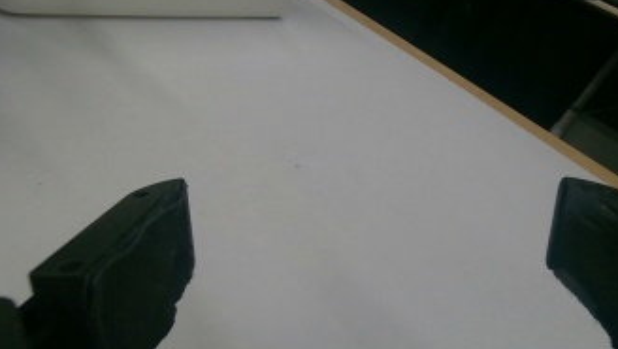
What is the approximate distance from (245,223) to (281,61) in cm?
20.5

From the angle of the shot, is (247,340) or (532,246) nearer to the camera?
(247,340)

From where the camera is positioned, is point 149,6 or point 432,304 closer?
point 432,304

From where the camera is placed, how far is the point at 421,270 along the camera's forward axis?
0.222 meters

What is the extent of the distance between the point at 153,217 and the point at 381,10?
5.518 feet

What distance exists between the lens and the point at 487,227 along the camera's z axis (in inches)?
10.62

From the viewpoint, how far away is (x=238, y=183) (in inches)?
9.22

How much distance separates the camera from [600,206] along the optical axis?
0.245 feet

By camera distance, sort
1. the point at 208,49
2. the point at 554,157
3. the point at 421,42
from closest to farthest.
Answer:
the point at 208,49 < the point at 554,157 < the point at 421,42

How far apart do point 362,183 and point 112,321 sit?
0.698 ft

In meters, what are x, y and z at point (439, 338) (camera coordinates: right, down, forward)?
(0.062, 0.078, 0.192)

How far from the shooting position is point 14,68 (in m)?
0.256

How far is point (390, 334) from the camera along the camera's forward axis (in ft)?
0.611

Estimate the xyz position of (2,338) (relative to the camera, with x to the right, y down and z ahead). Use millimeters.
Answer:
(-39, 21, 55)

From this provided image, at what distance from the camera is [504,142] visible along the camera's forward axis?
0.381 m

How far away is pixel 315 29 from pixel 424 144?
20.9 cm

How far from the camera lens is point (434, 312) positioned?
203mm

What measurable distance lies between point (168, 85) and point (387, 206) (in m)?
0.171

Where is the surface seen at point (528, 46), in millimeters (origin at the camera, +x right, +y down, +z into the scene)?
(913, -533, 1636)

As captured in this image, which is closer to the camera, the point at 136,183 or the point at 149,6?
the point at 136,183

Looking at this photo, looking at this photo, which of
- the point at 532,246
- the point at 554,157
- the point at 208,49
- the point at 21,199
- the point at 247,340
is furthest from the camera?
the point at 554,157

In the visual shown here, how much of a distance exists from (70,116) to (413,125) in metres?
0.253

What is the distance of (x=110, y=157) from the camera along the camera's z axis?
22.2 centimetres
